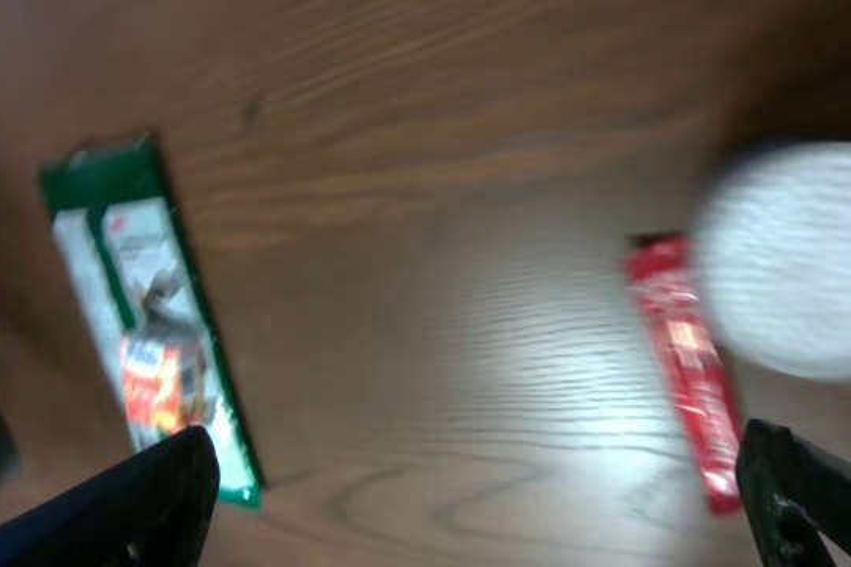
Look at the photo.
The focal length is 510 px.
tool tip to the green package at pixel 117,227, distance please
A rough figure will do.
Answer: 391mm
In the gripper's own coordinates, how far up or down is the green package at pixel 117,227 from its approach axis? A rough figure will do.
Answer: 49mm down
